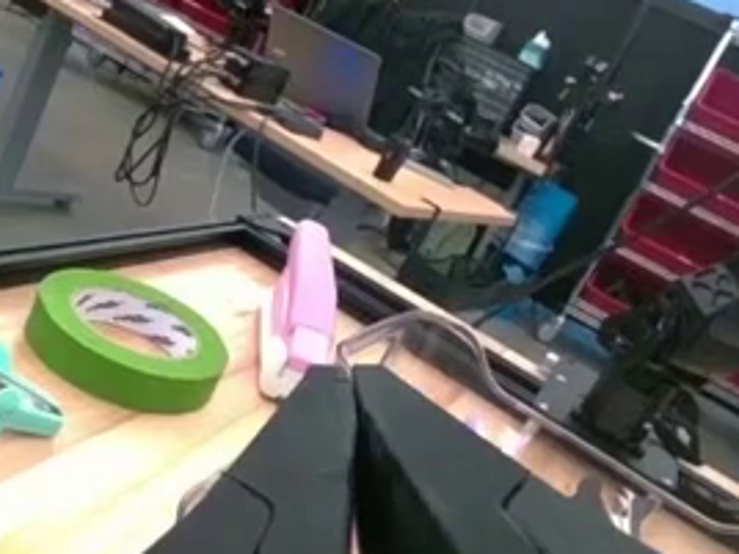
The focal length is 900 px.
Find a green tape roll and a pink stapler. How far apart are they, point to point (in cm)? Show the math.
Green tape roll: pixel (153, 384), depth: about 49.3 cm
Pink stapler: pixel (301, 304), depth: about 61.1 cm
Difference across the image: about 9.3 cm
Depth difference = 61.1 - 49.3 = 11.8 cm
Total distance = sqrt(difference across the image^2 + depth difference^2) = sqrt(9.3^2 + 11.8^2) = 15.0 cm
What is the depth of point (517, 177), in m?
4.638
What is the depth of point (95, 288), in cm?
56.2
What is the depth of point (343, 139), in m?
2.222
